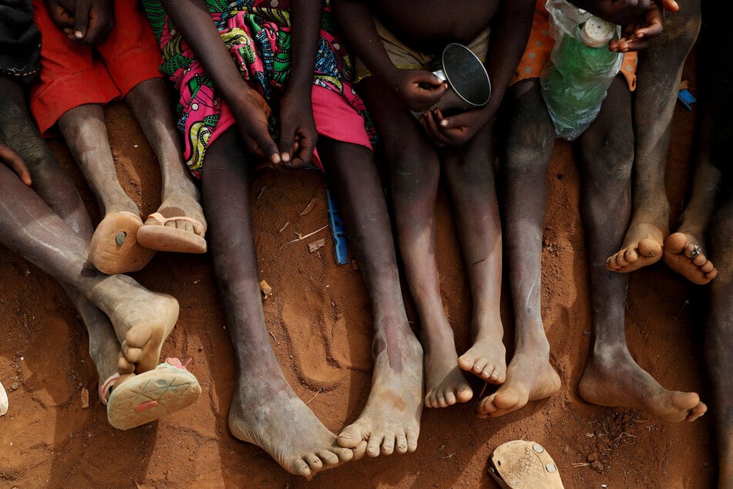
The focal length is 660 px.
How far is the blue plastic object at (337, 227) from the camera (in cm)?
235.2
